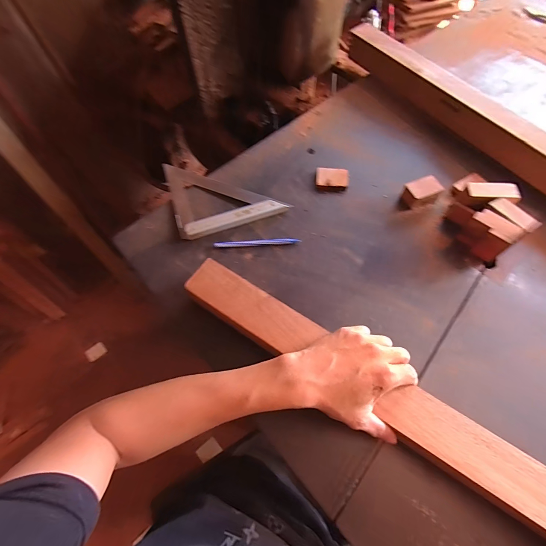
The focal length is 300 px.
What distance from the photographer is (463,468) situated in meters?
0.309

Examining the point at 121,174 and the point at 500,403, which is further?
the point at 121,174

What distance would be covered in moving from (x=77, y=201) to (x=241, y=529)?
1.386 metres

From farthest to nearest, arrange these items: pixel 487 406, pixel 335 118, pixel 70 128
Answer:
pixel 70 128 > pixel 335 118 > pixel 487 406

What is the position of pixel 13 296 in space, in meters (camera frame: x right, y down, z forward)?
(-1.008, 0.090, 1.165)

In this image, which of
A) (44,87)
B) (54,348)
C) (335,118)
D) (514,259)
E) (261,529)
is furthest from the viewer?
(54,348)

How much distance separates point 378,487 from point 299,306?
24.0 centimetres

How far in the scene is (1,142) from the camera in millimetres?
801

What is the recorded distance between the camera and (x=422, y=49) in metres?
0.739

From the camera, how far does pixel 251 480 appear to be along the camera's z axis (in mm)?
426

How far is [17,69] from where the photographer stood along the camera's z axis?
911 mm

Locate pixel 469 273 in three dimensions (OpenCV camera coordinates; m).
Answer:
(0.306, 0.001, 0.466)

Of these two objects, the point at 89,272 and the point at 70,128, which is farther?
the point at 89,272

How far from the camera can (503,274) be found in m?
0.465

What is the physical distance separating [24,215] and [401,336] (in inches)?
49.91

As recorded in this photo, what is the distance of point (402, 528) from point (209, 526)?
21.5 centimetres

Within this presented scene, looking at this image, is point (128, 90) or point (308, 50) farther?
point (128, 90)

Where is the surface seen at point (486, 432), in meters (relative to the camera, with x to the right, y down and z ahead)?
(0.231, 0.172, 0.324)

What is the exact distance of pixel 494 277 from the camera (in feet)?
1.515

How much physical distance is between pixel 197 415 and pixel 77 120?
1.266 meters

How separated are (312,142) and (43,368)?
1.374 meters

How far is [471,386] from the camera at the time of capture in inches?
15.79

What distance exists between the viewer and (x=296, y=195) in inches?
21.26
